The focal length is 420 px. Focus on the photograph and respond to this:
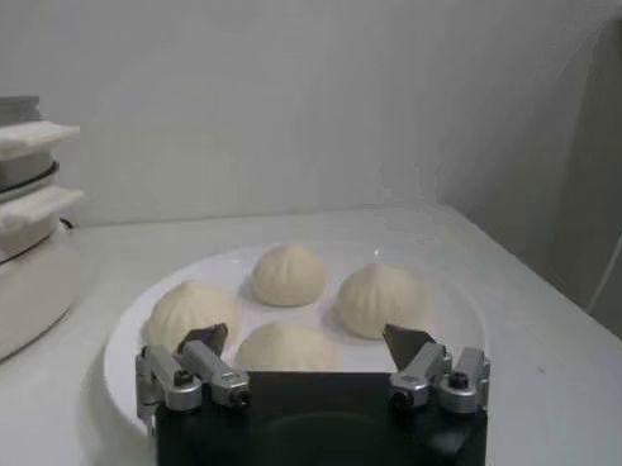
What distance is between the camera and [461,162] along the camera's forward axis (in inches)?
27.16

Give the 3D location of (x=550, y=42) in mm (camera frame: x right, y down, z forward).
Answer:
(345, -275, 626)

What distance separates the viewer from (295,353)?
28.5 cm

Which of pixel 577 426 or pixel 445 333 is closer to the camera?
pixel 577 426

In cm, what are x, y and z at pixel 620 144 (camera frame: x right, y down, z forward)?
(48.6, -13.8, 68.7)

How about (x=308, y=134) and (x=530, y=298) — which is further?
(x=308, y=134)

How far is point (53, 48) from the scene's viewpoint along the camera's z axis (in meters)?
0.610

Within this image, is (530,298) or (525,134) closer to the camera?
(530,298)

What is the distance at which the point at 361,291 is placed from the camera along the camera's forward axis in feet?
1.205

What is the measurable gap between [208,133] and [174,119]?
5.7 cm

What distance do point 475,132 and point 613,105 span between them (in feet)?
0.678

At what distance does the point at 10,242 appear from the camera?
344 mm

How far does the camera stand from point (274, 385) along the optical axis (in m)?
0.157

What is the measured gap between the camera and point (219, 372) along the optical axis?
0.501 ft

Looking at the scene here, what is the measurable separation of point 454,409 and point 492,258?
38.7 centimetres

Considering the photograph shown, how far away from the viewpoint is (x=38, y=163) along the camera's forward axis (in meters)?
0.371

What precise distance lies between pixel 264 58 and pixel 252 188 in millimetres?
201

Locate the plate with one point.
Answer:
(126,366)
